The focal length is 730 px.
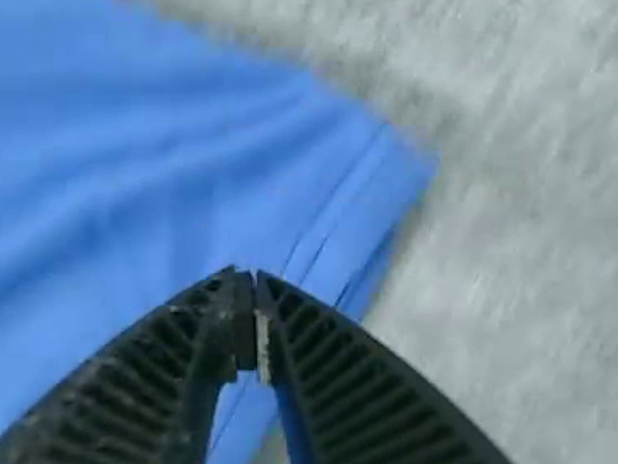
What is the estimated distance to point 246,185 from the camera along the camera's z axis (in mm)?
205

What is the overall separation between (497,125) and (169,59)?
3.66 inches

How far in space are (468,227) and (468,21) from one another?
5.9cm

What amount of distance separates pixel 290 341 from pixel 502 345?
137 millimetres

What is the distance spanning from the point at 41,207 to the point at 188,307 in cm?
10.2

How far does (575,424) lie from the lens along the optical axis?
0.245 meters

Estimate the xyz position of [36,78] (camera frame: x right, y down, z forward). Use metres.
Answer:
(-0.071, -0.040, 0.189)

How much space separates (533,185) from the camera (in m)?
0.215

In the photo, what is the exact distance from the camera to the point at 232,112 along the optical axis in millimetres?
197

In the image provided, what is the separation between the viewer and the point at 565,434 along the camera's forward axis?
24.6 centimetres

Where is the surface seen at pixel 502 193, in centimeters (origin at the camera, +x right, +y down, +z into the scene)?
(5.6, -1.1, 21.5)

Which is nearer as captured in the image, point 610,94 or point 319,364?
point 319,364

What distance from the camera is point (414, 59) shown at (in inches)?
7.85

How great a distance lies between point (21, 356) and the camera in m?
0.216

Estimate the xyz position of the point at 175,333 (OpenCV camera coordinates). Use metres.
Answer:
(-0.020, 0.015, 0.110)

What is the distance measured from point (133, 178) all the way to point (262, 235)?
39 mm

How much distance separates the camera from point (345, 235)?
0.209 m

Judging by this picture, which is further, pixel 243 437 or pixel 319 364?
pixel 243 437

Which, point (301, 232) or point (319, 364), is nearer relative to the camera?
point (319, 364)

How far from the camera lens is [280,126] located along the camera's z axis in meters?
0.200

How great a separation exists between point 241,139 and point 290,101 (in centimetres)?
1.7
